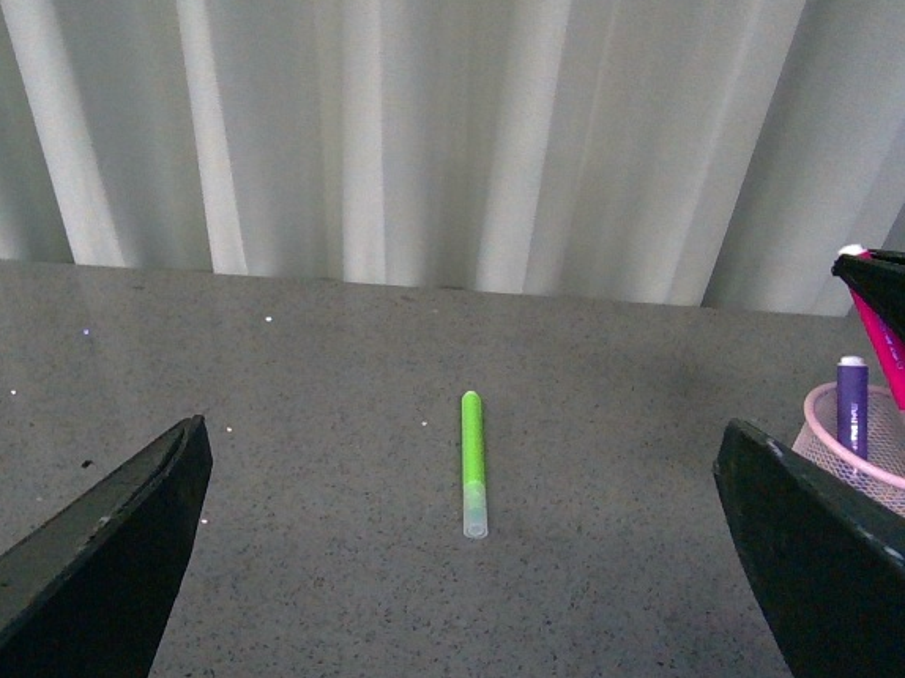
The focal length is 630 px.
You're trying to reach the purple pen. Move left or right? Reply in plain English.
Right!

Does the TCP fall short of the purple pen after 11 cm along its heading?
Yep

